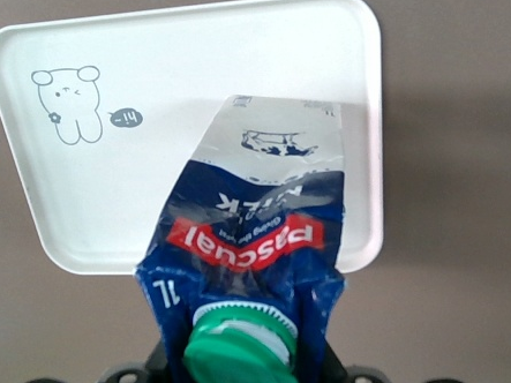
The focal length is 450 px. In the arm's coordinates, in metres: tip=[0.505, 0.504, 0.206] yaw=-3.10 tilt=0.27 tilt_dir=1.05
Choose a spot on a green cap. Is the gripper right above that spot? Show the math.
Green cap: pixel (241, 351)
Spot straight below the gripper: (249, 345)
Offset right in the image ~ 0.006 m
Offset up in the image ~ 0.030 m
Image right, in the arm's axes = (cos(yaw), sin(yaw)) = (cos(-3.10), sin(-3.10)) = (-0.999, -0.042)
Image up, in the arm's axes = (-sin(yaw), cos(yaw)) = (0.042, -0.999)
Move = offset right * image right + offset up * image up = 0.006 * (-0.999, -0.042) + 0.030 * (0.042, -0.999) = (-0.005, -0.030) m
Target = tip + move = (0.505, 0.504) + (-0.005, -0.030) = (0.500, 0.474) m
Distance to move = sqrt((-0.005)**2 + (-0.030)**2) = 0.030 m
Lined up (within 0.02 m)? 0.030 >= 0.02, so no
